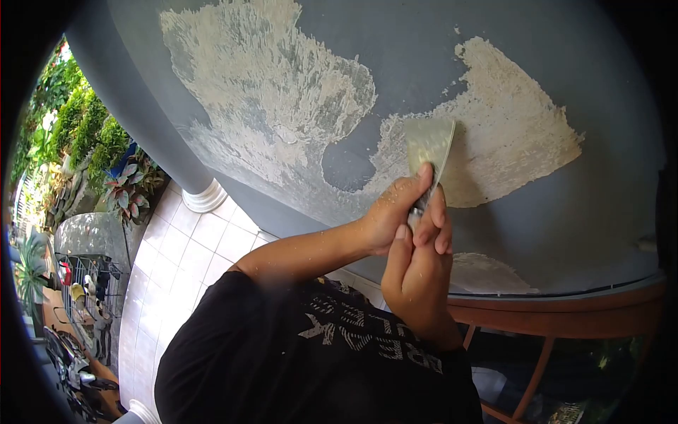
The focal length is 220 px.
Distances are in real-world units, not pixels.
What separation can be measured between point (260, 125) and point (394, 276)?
1.006 ft

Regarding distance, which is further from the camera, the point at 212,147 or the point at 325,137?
the point at 212,147

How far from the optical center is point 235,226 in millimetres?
1653

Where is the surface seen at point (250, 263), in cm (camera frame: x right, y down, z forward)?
(-13.8, 6.8, 30.4)

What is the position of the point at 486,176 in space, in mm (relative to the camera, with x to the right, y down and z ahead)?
(178, -51, 218)

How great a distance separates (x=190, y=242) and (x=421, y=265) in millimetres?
1950

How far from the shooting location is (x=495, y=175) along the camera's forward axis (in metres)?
0.209

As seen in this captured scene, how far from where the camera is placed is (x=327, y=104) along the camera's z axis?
0.231m

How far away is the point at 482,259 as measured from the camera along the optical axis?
42.5 cm

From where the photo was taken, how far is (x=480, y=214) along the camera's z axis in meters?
0.285

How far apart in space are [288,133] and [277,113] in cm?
4.5

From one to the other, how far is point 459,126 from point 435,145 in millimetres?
37

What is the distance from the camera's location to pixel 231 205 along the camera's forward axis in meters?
1.696

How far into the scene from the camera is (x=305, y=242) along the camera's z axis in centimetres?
28.6

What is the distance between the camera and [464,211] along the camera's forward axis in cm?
30.3

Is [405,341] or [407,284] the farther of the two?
[405,341]

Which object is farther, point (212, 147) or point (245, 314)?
point (212, 147)

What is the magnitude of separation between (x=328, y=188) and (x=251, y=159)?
195 mm

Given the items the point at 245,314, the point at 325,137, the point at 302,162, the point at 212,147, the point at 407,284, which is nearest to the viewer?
the point at 407,284

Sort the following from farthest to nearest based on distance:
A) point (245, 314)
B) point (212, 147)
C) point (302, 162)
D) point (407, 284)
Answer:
point (212, 147)
point (302, 162)
point (245, 314)
point (407, 284)

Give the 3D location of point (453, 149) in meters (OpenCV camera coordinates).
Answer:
(0.124, -0.077, 0.209)

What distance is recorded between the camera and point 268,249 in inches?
12.25

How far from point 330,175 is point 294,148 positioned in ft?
0.281
